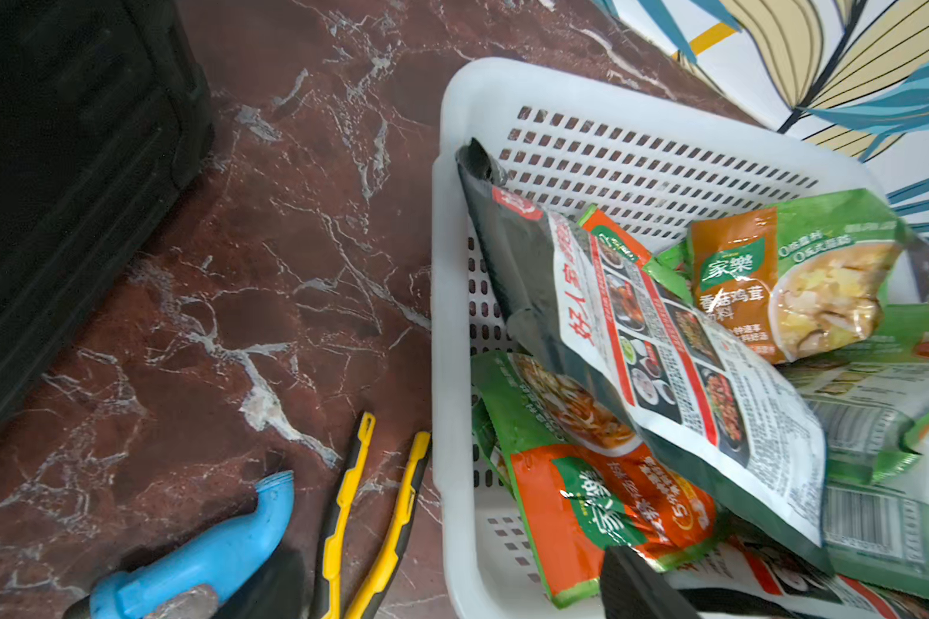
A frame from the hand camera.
Going to the blue pipe fitting at x=206, y=555 and then back again, does the gripper move rightward first, in the camera's view? -> no
Is the pixel column number of the blue pipe fitting at x=206, y=555 higher than that of the image's centre column? -> no
